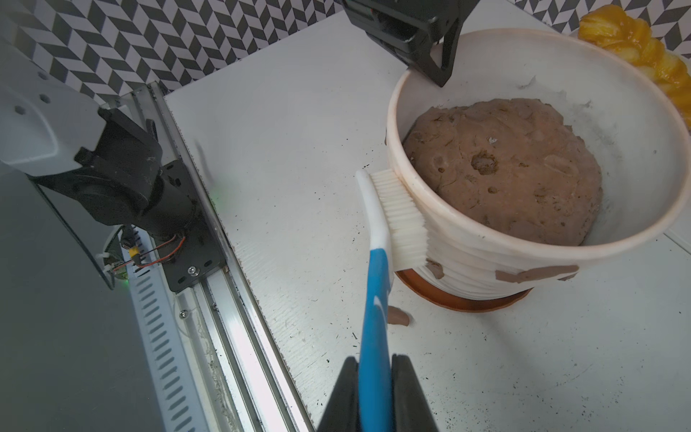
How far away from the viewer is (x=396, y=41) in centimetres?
17.2

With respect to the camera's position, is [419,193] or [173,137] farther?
[173,137]

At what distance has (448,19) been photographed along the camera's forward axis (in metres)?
0.165

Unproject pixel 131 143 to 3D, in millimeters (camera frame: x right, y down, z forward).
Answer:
(-218, -72, 235)

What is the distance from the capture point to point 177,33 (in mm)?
427

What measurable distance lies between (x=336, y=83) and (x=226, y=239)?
313mm

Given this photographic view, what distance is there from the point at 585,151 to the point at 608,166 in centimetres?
2.1

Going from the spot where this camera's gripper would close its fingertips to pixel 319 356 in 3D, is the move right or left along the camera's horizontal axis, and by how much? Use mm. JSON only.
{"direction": "left", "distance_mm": 45}

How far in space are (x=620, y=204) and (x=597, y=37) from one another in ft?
1.270

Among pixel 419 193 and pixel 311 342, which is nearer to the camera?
pixel 419 193

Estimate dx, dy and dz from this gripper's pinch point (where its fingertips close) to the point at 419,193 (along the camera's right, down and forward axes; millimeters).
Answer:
(34, -67, 52)

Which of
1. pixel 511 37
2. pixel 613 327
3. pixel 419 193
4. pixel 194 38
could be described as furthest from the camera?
pixel 194 38

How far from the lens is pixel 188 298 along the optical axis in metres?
0.298

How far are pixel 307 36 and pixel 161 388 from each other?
583mm

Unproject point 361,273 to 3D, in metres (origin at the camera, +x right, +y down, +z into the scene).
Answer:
(0.009, 0.060, 0.305)

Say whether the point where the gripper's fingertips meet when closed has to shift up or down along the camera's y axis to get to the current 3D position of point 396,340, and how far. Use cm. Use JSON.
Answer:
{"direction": "down", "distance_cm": 7.4}

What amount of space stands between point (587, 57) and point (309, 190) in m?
0.311

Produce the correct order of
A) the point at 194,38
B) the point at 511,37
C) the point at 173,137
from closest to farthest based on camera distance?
the point at 511,37 → the point at 173,137 → the point at 194,38

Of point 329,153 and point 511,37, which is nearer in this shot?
point 511,37

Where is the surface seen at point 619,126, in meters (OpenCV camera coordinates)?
(0.215, -0.073, 0.197)

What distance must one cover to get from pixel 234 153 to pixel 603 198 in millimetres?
446

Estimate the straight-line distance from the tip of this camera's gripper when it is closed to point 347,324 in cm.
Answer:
19.9

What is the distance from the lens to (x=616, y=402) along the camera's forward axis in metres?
0.244

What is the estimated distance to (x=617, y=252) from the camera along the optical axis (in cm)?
13.0

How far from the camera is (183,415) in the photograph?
0.255 m

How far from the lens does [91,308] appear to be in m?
0.300

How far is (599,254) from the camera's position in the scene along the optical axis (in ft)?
0.423
